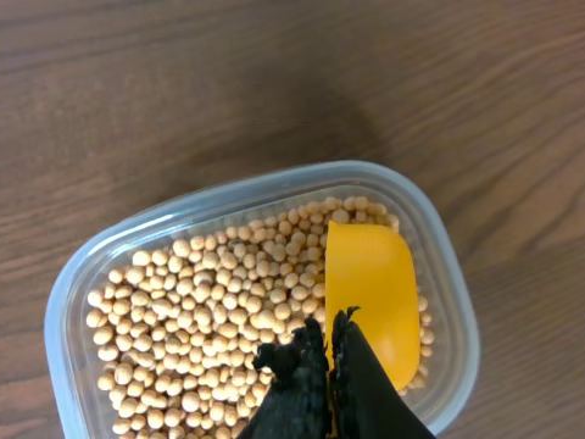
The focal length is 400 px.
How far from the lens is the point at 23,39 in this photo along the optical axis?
244mm

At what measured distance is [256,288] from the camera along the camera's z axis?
171mm

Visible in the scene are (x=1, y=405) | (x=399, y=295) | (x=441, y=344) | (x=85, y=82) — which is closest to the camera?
(x=399, y=295)

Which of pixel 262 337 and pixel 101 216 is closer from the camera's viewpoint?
pixel 262 337

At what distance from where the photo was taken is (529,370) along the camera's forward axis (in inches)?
8.62

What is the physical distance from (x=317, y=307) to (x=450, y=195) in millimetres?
117

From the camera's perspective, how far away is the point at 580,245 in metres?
0.23

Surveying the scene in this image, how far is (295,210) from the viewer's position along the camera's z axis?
17.6cm

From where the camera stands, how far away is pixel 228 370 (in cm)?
17.1

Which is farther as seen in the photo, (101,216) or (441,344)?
(101,216)

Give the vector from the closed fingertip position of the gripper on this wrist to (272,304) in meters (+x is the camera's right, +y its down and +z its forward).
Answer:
(-0.014, 0.002, 0.076)

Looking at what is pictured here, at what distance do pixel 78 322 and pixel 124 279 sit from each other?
2.3cm

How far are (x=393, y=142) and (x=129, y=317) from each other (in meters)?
0.17

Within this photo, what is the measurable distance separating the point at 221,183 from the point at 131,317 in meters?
0.10

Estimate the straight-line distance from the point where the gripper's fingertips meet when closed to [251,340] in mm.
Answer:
79

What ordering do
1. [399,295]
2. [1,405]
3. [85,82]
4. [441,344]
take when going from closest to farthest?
[399,295]
[441,344]
[1,405]
[85,82]

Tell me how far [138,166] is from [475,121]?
206 mm

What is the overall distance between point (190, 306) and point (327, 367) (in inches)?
4.16

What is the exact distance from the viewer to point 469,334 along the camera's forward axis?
15.3 cm

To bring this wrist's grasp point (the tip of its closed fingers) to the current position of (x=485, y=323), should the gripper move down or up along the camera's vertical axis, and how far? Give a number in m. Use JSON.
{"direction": "down", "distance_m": 0.026}

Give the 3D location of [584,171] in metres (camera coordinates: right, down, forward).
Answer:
(0.184, -0.030, 0.236)

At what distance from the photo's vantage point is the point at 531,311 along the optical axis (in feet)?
0.73

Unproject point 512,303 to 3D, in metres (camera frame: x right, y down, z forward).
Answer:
(0.130, 0.049, 0.225)

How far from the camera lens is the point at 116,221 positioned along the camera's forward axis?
229 millimetres

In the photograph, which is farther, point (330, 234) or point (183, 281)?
point (183, 281)

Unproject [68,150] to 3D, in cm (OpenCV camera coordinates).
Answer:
(-12.9, -4.0, 23.5)

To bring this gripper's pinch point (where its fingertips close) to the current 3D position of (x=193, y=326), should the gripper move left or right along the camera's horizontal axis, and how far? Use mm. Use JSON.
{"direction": "left", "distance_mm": 48}
